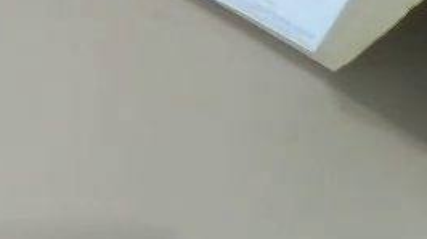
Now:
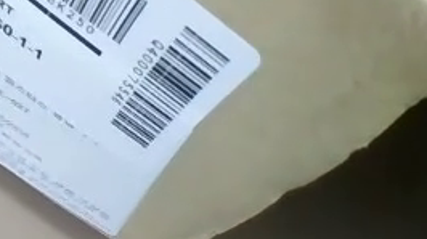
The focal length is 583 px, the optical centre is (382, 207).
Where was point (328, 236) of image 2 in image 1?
out of view
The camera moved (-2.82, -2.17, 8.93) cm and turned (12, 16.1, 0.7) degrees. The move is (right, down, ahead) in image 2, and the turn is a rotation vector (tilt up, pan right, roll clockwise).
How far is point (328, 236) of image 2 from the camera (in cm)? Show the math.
Match in image 1: out of view, so can't triangulate
Depth ≈ 19.1 cm
